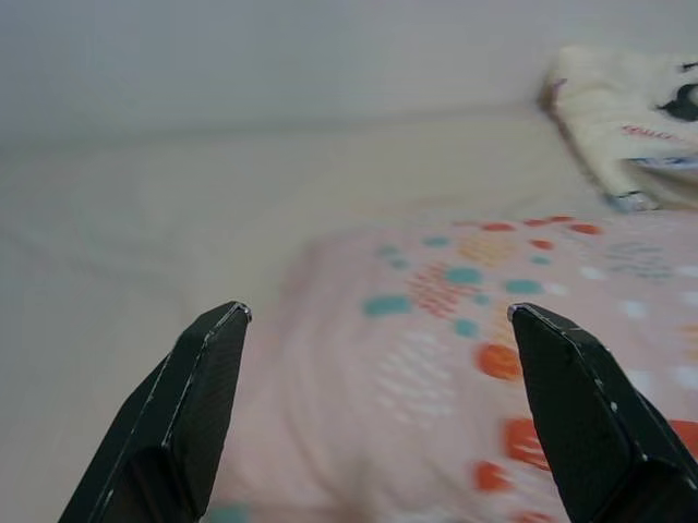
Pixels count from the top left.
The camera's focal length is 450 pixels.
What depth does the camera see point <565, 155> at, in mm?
787 mm.
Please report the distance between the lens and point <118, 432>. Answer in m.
0.07 m.
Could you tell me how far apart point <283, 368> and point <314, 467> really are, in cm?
7 cm.
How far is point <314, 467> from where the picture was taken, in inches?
11 in.
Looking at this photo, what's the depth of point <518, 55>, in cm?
85 cm.
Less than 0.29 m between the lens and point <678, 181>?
Nope.
